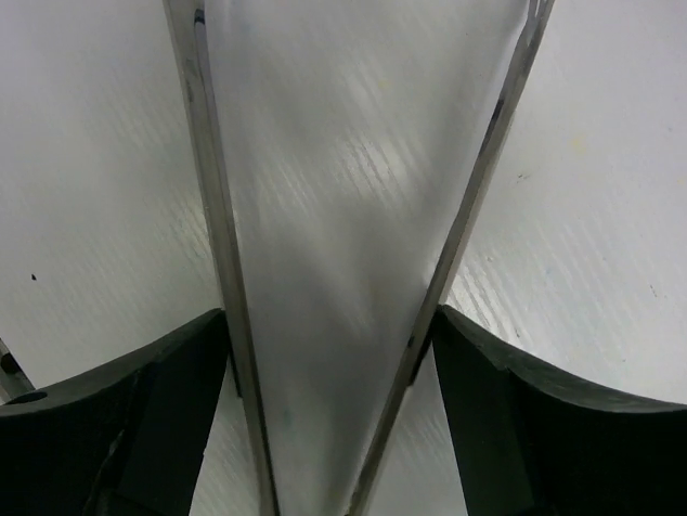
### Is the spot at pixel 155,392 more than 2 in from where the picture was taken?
Yep.

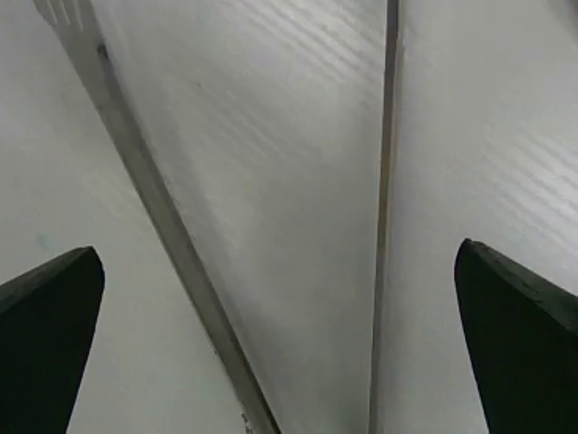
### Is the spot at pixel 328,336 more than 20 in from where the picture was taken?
Nope.

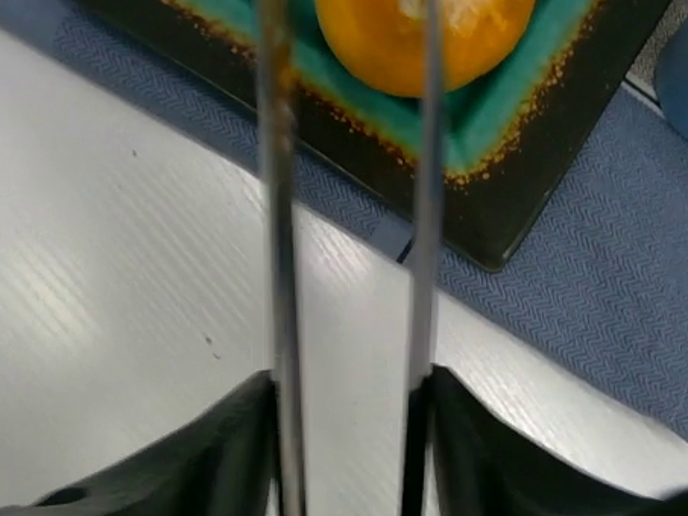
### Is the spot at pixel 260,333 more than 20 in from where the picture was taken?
Nope.

